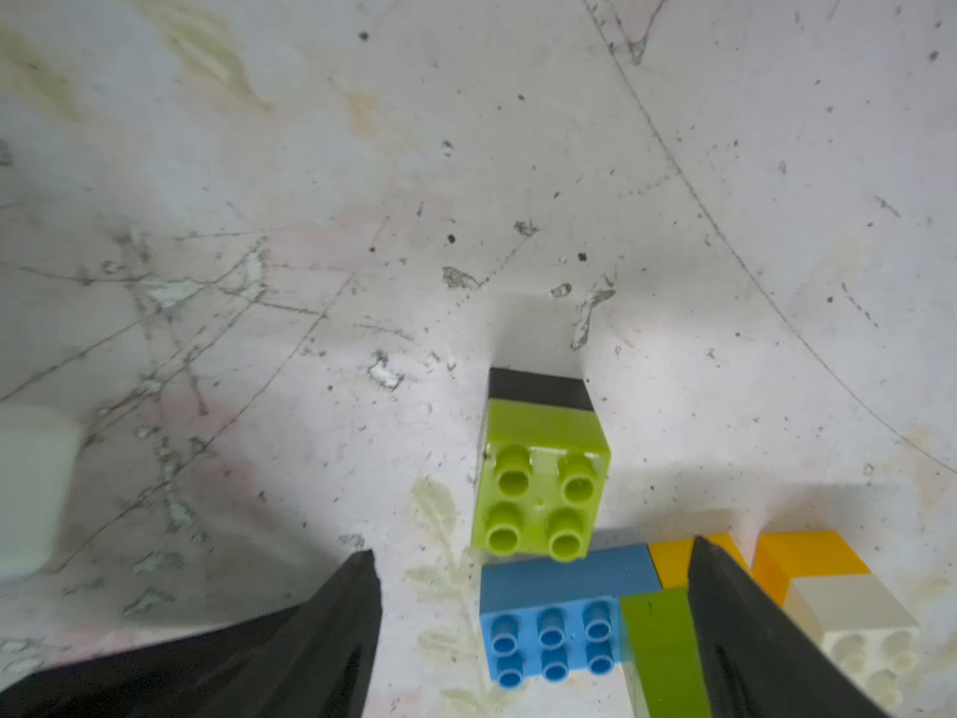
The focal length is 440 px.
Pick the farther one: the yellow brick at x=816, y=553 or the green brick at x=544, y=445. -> the yellow brick
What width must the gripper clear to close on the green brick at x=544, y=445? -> 1.2 inches
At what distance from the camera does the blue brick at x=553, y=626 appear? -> 5.8 inches
